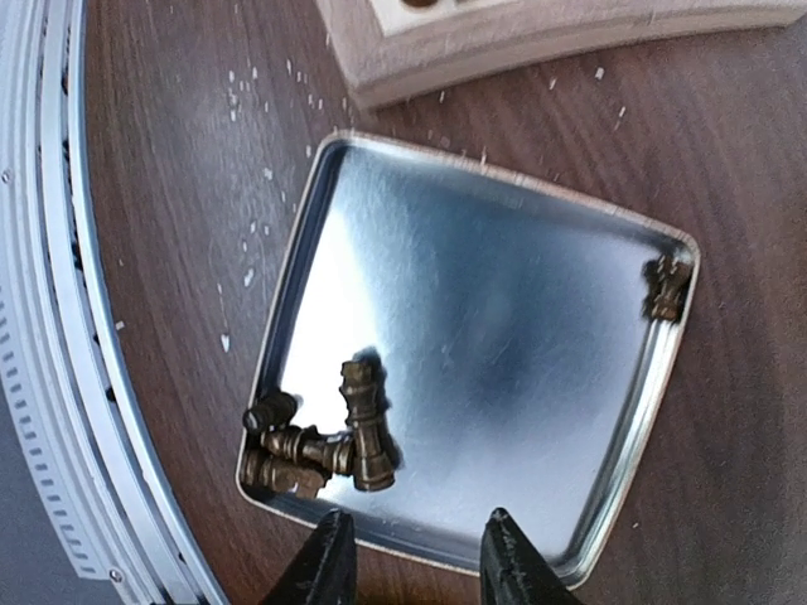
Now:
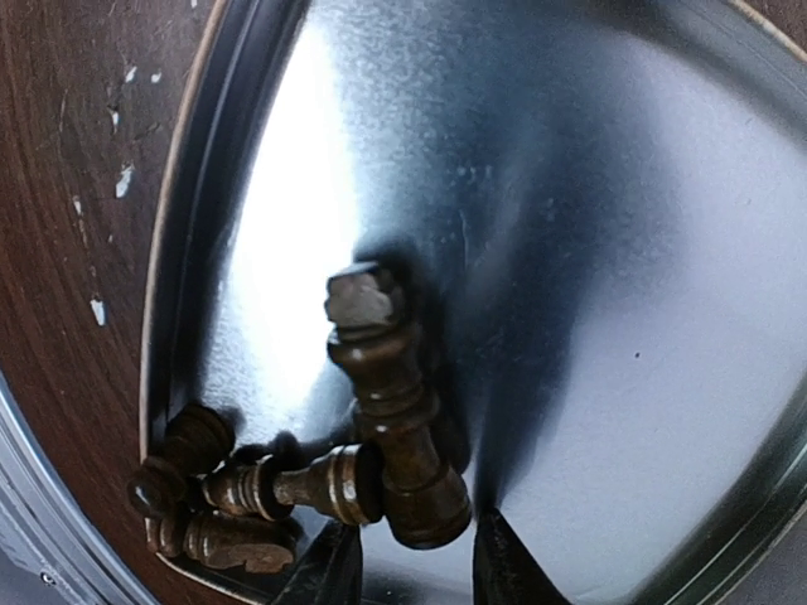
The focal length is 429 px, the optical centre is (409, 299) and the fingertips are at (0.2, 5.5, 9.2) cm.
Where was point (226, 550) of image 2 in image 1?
[285, 474]
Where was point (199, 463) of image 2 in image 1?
[280, 414]
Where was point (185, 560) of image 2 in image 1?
[258, 487]
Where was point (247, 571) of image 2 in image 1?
[296, 496]
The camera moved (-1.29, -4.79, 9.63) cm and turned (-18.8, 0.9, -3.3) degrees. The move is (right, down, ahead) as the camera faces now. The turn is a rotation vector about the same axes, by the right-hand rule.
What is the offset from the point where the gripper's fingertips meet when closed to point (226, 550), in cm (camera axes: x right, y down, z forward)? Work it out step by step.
In image 1: (285, 474)
Lens distortion: too large to triangulate
Depth by eye: about 8.6 cm
Right of the camera: about -4.5 cm
Down from the camera: about 6.2 cm
Offset = (right, down, depth) - fingertips = (-4.5, 6.2, 8.6) - (0.2, 5.5, 9.2) = (-4.7, 0.7, -0.6) cm
Between the fingers? maybe
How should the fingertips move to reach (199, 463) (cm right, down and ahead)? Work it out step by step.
In image 1: (280, 414)
Lens distortion: large, but it has little effect on this depth
Without the rotation = (280, 414) rotated by (18.8, -0.9, 3.3) degrees = (274, 263)
Disparity in y = 263 - 463 = -200 px
Pixels from centre = 263 - 299 = -36 px
Depth = (focal length * move down - pixels from centre * move ahead) / disparity = (429 * (-4.79) - (-36) * 9.63) / (-200) = (-2054.91 - (-346.68)) / (-200) = -1708.23 / (-200) = 8.5 cm
Right of the camera: about -4.8 cm
Down from the camera: about 3.7 cm
Offset = (right, down, depth) - fingertips = (-4.8, 3.7, 8.5) - (0.2, 5.5, 9.2) = (-5.0, -1.8, -0.7) cm
Between the fingers? no
